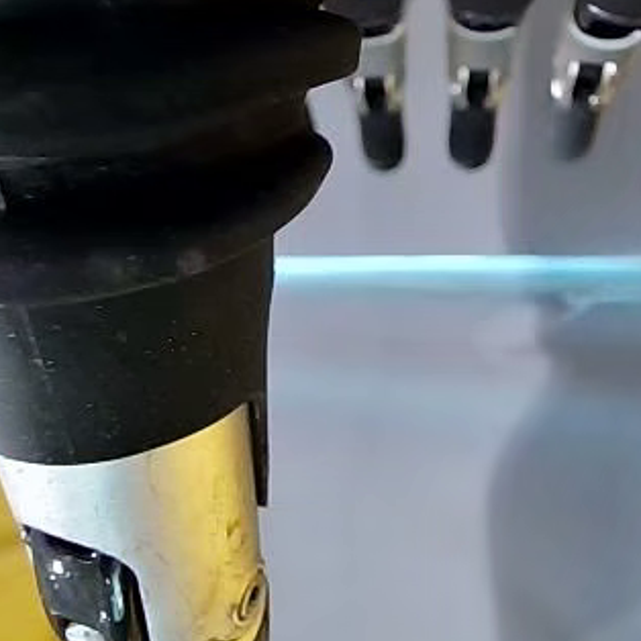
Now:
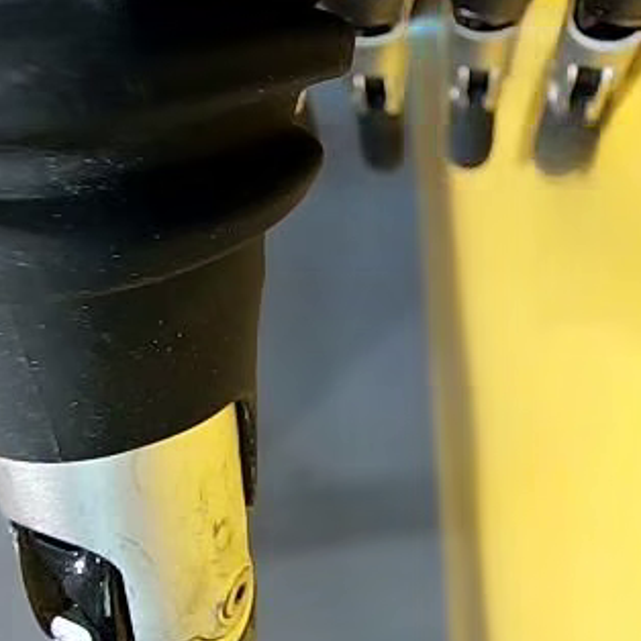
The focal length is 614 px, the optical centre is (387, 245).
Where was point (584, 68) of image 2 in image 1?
on the gripper
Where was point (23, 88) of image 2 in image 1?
on the gripper
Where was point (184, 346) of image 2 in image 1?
on the gripper
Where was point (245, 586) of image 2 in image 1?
on the gripper
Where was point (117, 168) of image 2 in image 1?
on the gripper
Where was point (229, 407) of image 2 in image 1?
on the gripper
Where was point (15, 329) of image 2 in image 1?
on the gripper
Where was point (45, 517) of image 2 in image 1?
on the gripper
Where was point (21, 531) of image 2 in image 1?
on the gripper
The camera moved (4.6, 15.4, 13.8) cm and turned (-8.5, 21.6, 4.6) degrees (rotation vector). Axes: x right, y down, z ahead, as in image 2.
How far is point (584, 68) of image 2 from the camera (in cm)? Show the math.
In image 1: it moves with the camera, so can't triangulate
Depth by eye ≈ 13.0 cm
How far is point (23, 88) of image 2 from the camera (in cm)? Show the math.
In image 1: it moves with the camera, so can't triangulate
Depth by eye ≈ 5.0 cm
